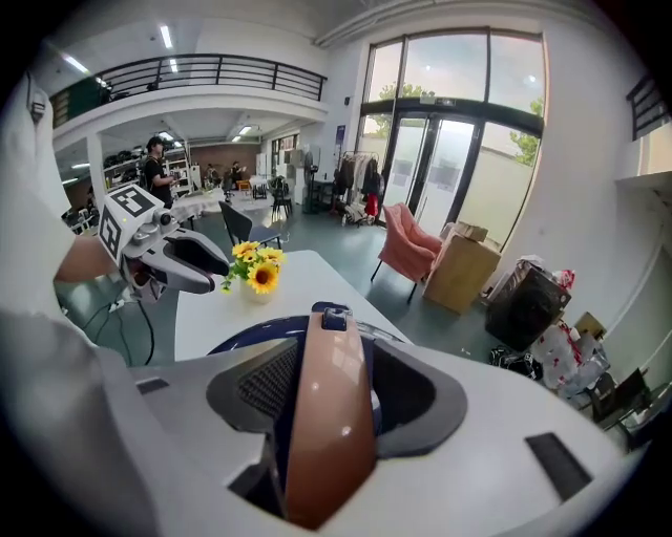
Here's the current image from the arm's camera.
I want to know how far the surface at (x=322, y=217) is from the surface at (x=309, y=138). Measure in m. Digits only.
2.89
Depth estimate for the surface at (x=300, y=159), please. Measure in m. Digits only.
4.17
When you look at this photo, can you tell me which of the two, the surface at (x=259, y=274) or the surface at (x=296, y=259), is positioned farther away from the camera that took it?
surface at (x=296, y=259)
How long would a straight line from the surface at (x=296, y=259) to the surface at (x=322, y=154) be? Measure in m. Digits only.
4.46
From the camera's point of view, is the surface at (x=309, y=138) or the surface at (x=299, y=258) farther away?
surface at (x=309, y=138)
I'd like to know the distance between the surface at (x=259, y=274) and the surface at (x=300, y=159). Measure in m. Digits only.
4.97
